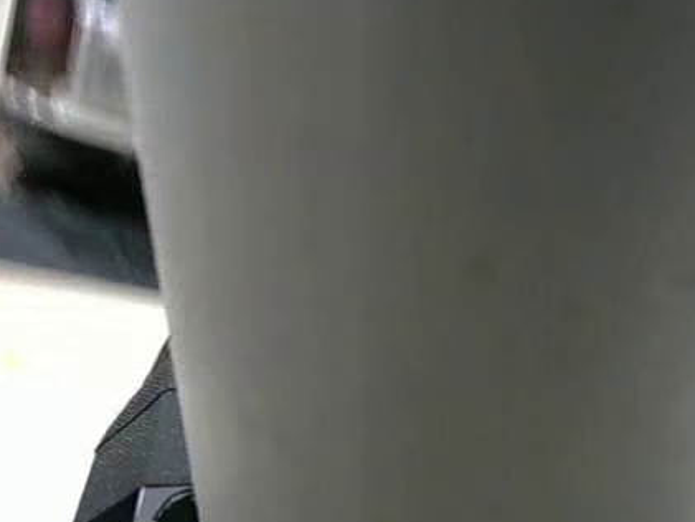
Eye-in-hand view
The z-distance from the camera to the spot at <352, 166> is 39 millimetres.
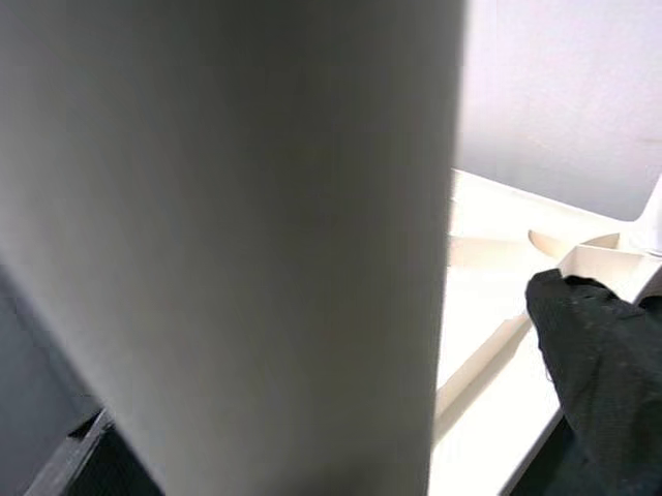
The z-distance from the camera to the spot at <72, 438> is 67 millimetres.
